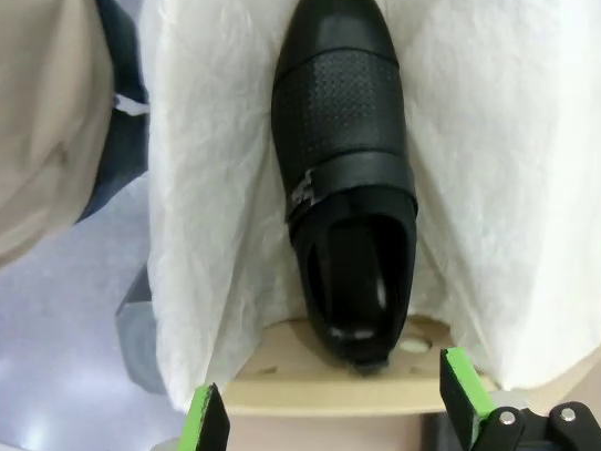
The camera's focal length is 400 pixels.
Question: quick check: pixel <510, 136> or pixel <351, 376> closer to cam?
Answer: pixel <510, 136>

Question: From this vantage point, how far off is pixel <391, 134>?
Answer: 19.9 centimeters

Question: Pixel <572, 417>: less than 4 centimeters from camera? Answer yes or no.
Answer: no

